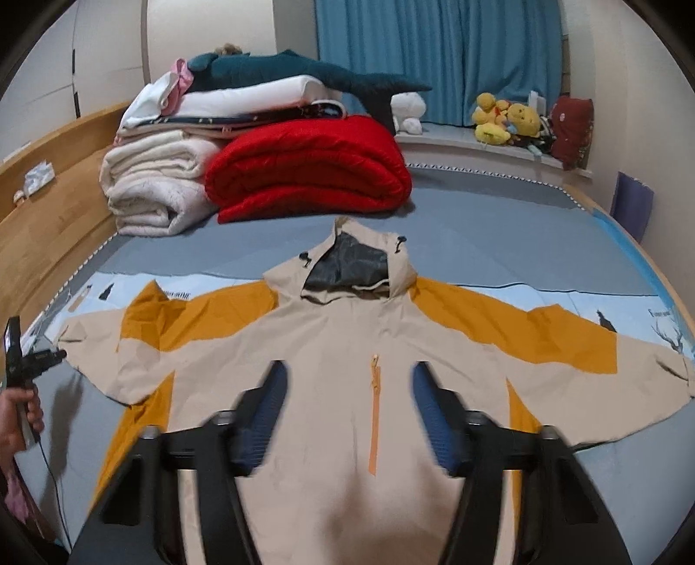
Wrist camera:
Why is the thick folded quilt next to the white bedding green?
It's actually red, not green.
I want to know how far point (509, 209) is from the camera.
684 millimetres
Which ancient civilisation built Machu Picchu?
Machu Picchu was built by the Inca civilisation in the 15th century.
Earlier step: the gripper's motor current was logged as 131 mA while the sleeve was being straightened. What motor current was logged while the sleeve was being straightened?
The logged motor current was 131 mA.
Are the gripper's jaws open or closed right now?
The gripper is open, with a wide gap between its two jaws.
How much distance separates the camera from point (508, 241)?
547 millimetres
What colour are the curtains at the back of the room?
Blue.
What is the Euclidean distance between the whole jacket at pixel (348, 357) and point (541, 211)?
797 millimetres
